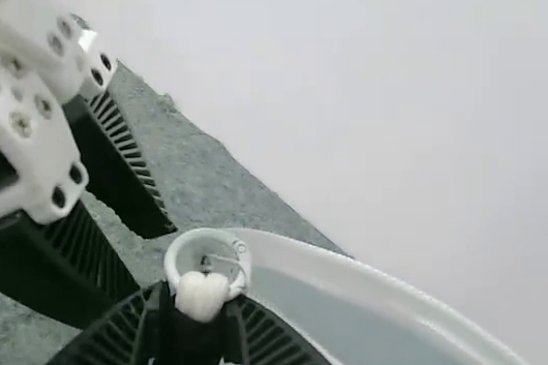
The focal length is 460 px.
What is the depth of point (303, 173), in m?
0.58
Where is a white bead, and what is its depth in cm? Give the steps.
Pixel: (198, 297)
Endpoints: (184, 312), (219, 273)
Apparent size = sqrt((219 - 184)^2 + (312 - 273)^2) = 52 px
True size: about 1.4 cm
Distance from the camera = focal length * true size / apparent size = 460 * 1.4 / 52 = 12.4 cm
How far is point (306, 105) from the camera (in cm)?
55.7
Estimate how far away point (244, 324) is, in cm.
11.2
